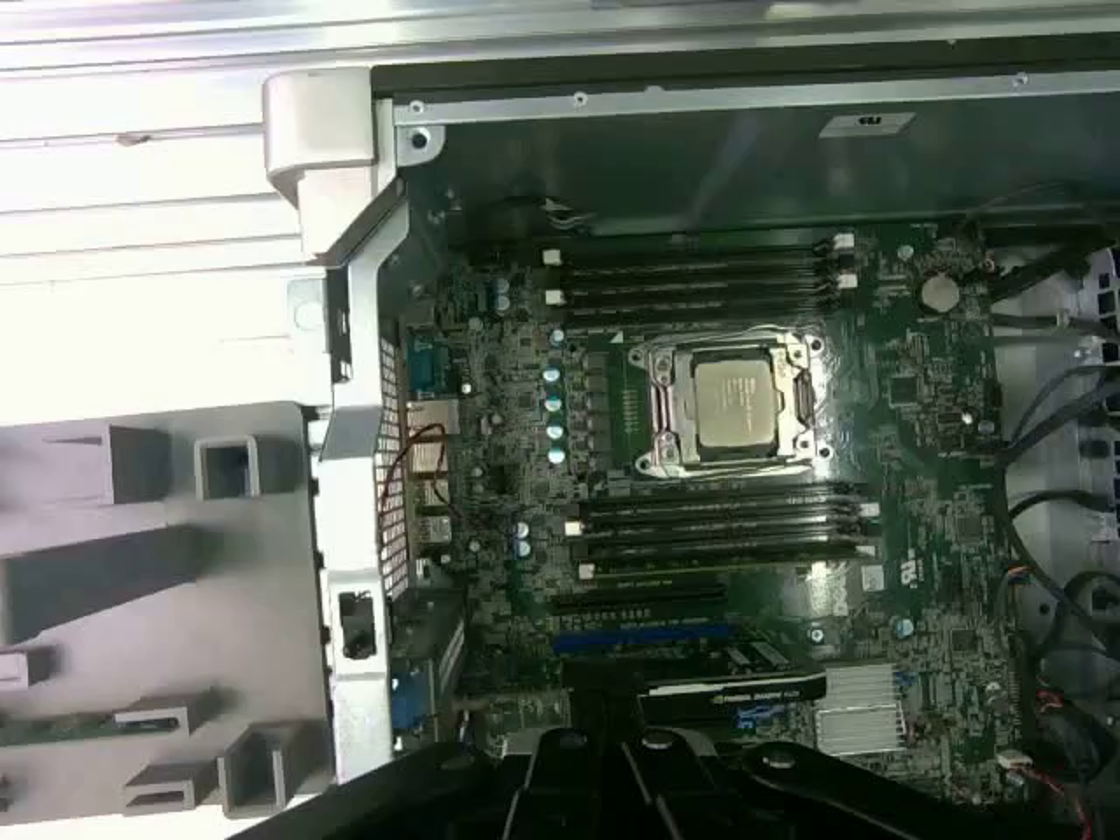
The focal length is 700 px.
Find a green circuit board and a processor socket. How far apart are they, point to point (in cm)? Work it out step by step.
Green circuit board: pixel (903, 375), depth ~ 36.1 cm
Processor socket: pixel (728, 392), depth ~ 35.2 cm
Offset in the image plane ~ 9.5 cm
Depth offset = 36.1 - 35.2 = 0.9 cm
Distance = sqrt(offset in the image plane**2 + depth offset**2) = sqrt(9.5**2 + 0.9**2) = 9.5 cm
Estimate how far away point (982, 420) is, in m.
0.361
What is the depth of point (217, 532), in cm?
36.4
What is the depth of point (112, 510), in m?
0.362
